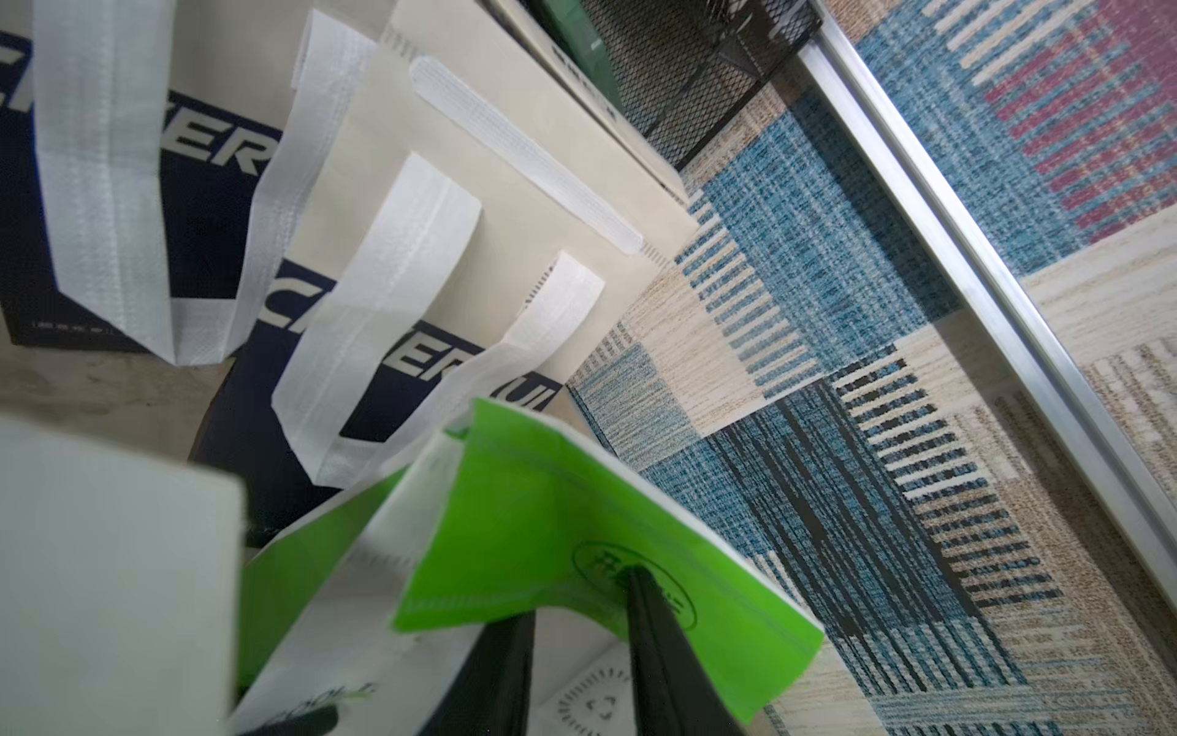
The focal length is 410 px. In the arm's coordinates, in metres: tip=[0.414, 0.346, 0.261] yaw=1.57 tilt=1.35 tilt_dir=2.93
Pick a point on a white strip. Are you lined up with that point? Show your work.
White strip: pixel (443, 90)
Going straight down, the gripper lands at: (584, 600)
Error right in the picture ~ -0.080 m
Error up in the picture ~ 0.103 m
Picture right, in the arm's axes = (cos(yaw), sin(yaw)) = (cos(1.57), sin(1.57)) = (0.001, 1.000)
Picture up, in the arm's axes = (-sin(yaw), cos(yaw)) = (-1.000, 0.001)
Move = error right * picture right + error up * picture up = -0.080 * (0.001, 1.000) + 0.103 * (-1.000, 0.001) = (-0.103, -0.080) m
Target = tip + move = (0.414, 0.346) + (-0.103, -0.080) = (0.311, 0.266) m
Length of the move = sqrt((-0.103)**2 + (-0.080)**2) = 0.130 m
Lined up (within 0.02 m)? 0.130 >= 0.02, so no
